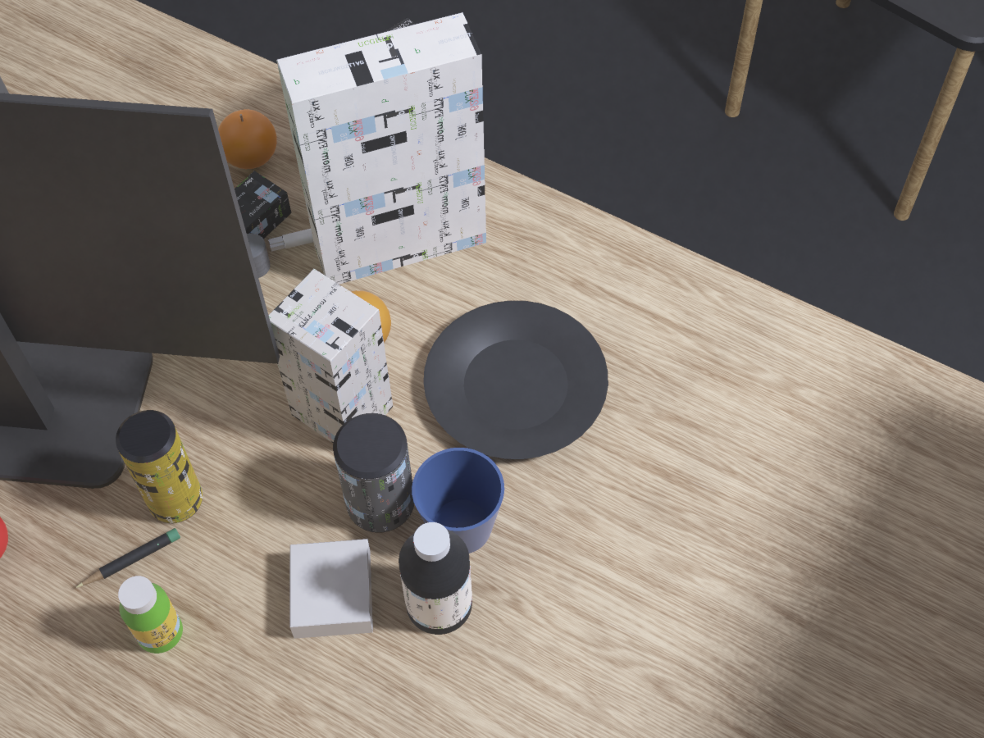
The marker at column 133, row 557 has a depth from the camera of 1.30 metres.
Of the bottle at column 149, row 615 and the plate at column 516, row 380, the more distant from the viewpoint is the plate.
The distance from the camera to the point at column 26, row 350 comes out to 1.42 metres.
In the depth comparison of the point at column 244, row 21 and the point at column 39, row 417, the closer one is the point at column 39, row 417.
In this image, the depth of the point at column 414, row 189 is roughly 1.38 metres.
Along the camera's viewing axis, the point at column 476, row 400 is 1.39 metres out.
The image puts the point at column 283, row 129 at a depth of 1.58 metres.
Measured point to point, the marker at column 133, row 557 and the plate at column 516, row 380 are 0.41 metres apart.
